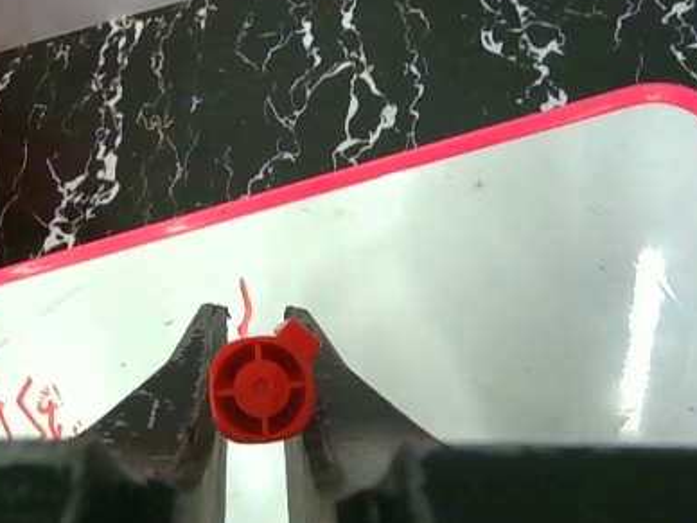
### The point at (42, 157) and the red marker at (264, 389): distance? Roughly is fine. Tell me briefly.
53 cm

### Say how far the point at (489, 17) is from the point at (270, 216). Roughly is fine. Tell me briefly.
Around 34 cm.

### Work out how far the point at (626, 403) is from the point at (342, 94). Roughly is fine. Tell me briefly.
roughly 34 cm

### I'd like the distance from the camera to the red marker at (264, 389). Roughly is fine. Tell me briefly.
Approximately 10 cm.

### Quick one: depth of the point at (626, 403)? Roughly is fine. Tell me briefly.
About 22 cm.

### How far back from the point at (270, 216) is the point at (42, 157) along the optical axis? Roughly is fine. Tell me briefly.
33 cm more distance.

